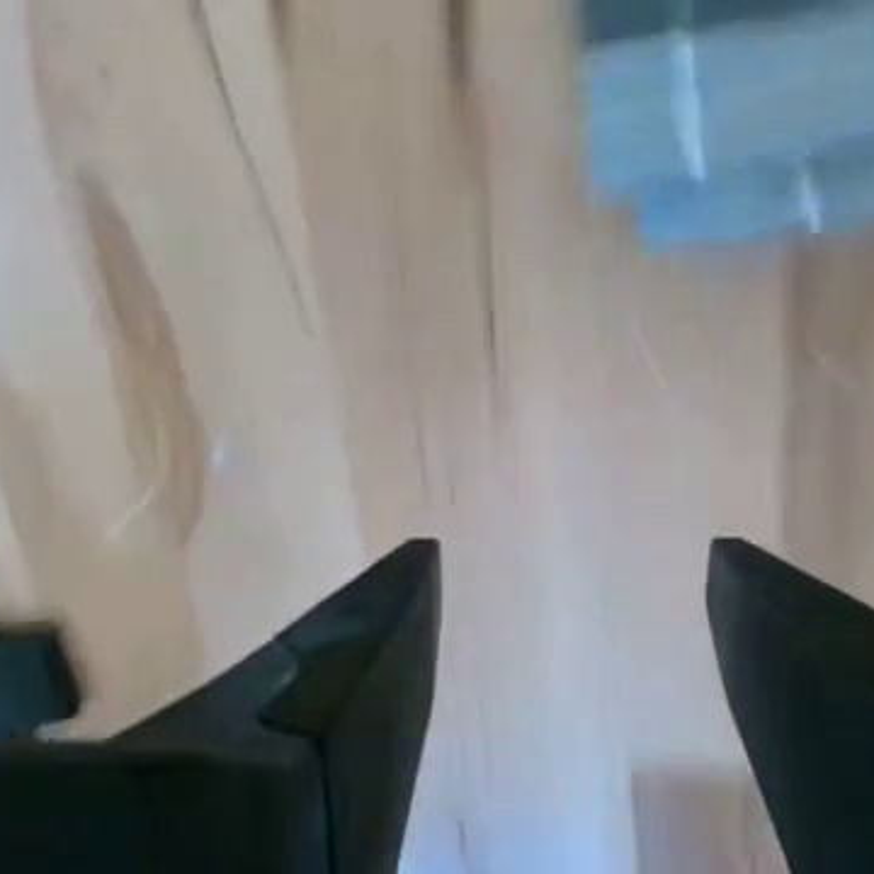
Please estimate how far the grey checked towel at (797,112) lies ahead of the gripper tips along its pointing axis. (Unit: centimeters) Leave out the unit.
Answer: 4.5
Tell me which way, left or right, the TCP should go for the grey checked towel.
Answer: right
